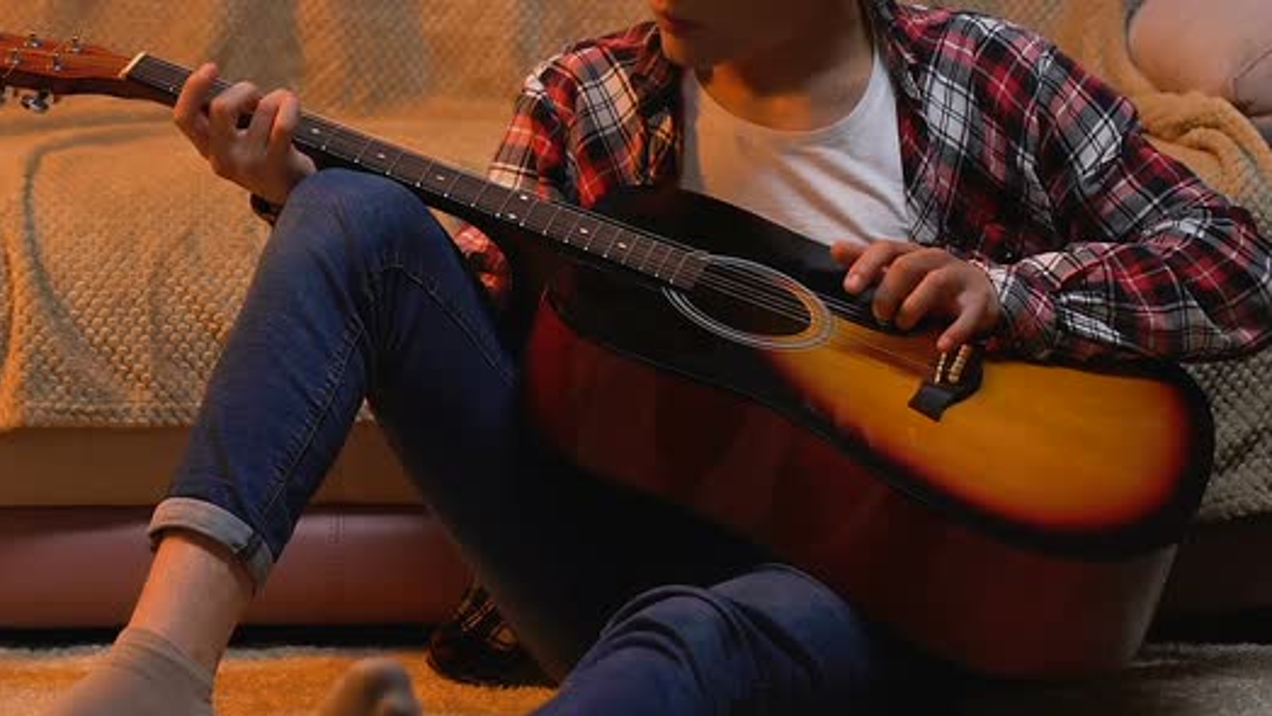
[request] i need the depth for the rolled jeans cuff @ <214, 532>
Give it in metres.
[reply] 1.960
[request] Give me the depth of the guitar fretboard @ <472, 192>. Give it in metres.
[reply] 2.143
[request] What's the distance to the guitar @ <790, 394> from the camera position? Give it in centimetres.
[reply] 206.9
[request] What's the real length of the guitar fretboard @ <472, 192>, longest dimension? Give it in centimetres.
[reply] 46.2
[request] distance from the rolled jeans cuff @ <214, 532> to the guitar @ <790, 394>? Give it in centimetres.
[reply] 44.0
